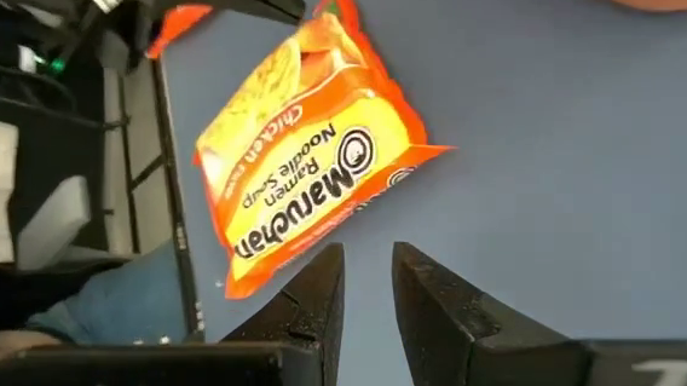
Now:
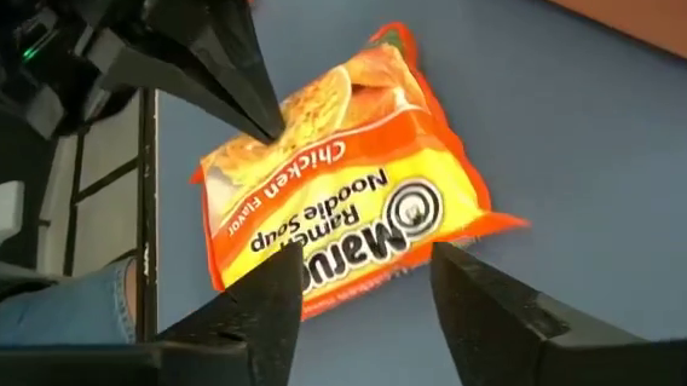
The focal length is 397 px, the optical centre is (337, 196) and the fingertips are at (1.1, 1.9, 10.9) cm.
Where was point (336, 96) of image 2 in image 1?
[290, 66]
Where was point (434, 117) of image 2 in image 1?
[371, 70]
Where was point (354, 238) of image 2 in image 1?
[317, 184]
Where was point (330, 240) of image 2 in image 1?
[300, 188]
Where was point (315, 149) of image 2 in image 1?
[279, 115]
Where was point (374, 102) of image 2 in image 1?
[318, 66]
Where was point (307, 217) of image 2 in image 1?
[282, 174]
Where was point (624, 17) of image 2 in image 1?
out of view
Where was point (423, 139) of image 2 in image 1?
[357, 92]
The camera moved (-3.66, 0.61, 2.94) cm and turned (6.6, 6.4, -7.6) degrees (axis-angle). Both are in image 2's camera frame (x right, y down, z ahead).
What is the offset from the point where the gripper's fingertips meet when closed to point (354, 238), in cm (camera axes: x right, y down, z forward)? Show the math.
In image 1: (317, 184)
Lens distortion: small
With the camera's turn undone = (317, 184) rotated by (-6.6, -6.4, 7.6) degrees = (271, 224)
Shift in x = 271 - 354 = -83 px
Pixels from centre = 271 - 337 = -66 px
Depth = (focal length · move right - pixels from centre · move ahead) / shift = (397 · (-3.66) - (-66) · 2.94) / (-83) = (-1453.02 - (-194.04)) / (-83) = -1258.98 / (-83) = 15.2 cm
Right of the camera = (x - centre x) · depth / focal length = (354 - 337) · 15.2 / 397 = 0.7 cm
Down from the camera = (y - centre y) · depth / focal length = (238 - 196) · 15.2 / 397 = 1.6 cm
Offset = (right, down, depth) - fingertips = (0.7, 1.6, 15.2) - (1.1, 1.9, 10.9) = (-0.4, -0.3, 4.3) cm
If I closed now, would that point be between the fingertips? no
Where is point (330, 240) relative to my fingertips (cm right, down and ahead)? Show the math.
In image 1: (300, 188)
Lens distortion: small
With the camera's turn undone = (300, 188) rotated by (-6.6, -6.4, 7.6) degrees = (253, 226)
Shift in x = 253 - 330 = -77 px
Pixels from centre = 253 - 337 = -84 px
Depth = (focal length · move right - pixels from centre · move ahead) / shift = (397 · (-3.66) - (-84) · 2.94) / (-77) = (-1453.02 - (-246.96)) / (-77) = -1206.06 / (-77) = 15.7 cm
Right of the camera = (x - centre x) · depth / focal length = (330 - 337) · 15.7 / 397 = -0.3 cm
Down from the camera = (y - centre y) · depth / focal length = (240 - 196) · 15.7 / 397 = 1.7 cm
Offset = (right, down, depth) - fingertips = (-0.3, 1.7, 15.7) - (1.1, 1.9, 10.9) = (-1.4, -0.2, 4.8) cm
If I closed now, would that point be between the fingertips? no
